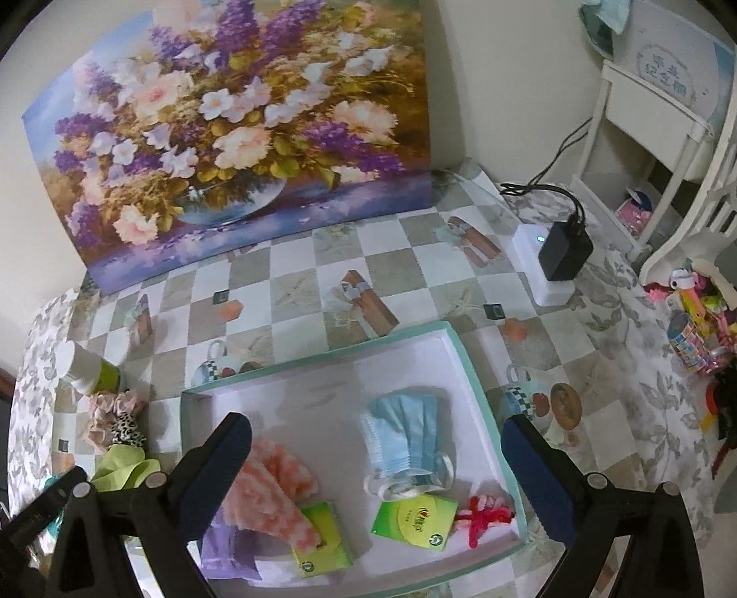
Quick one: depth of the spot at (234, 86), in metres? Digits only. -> 0.275
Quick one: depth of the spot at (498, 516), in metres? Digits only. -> 0.187
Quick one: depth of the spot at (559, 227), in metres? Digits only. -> 0.277
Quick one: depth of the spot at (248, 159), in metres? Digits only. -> 0.341
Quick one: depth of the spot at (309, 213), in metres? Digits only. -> 0.410
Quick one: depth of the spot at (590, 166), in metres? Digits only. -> 0.490
